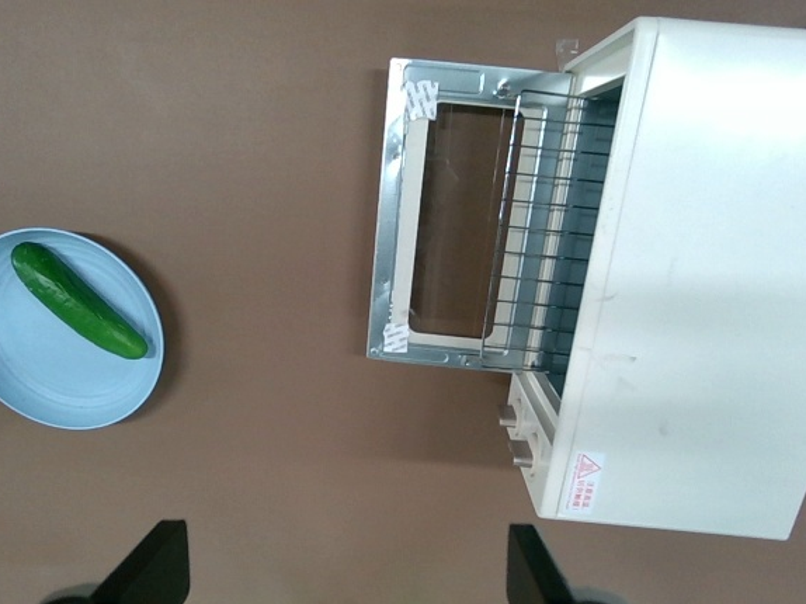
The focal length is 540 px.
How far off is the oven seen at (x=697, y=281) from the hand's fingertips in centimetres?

I estimate 31.1 centimetres.

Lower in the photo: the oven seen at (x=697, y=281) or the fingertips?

The fingertips are lower in the photo.

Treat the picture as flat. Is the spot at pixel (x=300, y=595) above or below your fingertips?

The spot at pixel (x=300, y=595) appears below the fingertips in the picture.

